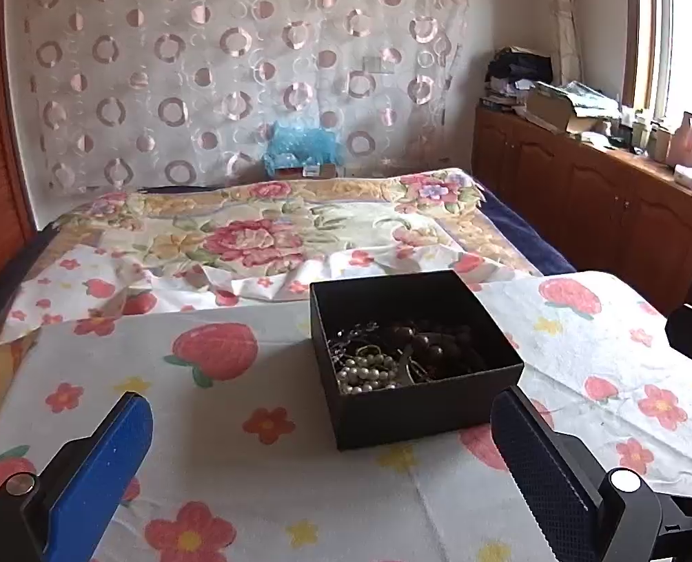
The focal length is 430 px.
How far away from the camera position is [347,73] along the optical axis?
195.6 centimetres

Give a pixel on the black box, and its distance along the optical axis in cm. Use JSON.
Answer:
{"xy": [424, 412], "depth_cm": 26.4}

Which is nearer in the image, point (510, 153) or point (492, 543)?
point (492, 543)

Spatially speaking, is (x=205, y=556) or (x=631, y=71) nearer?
(x=205, y=556)

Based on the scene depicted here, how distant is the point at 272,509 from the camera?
23.0cm

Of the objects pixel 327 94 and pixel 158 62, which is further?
pixel 327 94

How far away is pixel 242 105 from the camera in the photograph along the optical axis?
75.52 inches

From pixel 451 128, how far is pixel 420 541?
7.533 ft

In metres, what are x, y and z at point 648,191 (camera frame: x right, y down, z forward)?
(1.060, -0.303, 1.183)

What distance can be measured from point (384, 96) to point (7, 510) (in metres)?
2.235

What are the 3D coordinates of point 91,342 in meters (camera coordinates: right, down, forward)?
(-0.241, 0.060, 0.348)

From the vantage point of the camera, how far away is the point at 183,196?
1.366 m

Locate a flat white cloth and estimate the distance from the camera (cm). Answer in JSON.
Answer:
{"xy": [296, 502], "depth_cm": 23.5}

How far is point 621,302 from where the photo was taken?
0.427 m

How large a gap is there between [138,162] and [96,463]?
2176 mm

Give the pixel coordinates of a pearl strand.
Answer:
(367, 377)

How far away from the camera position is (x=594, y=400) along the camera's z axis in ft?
0.997

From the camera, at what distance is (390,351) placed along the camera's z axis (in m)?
0.342

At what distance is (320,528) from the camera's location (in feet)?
0.721

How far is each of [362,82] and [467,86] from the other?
0.602 meters
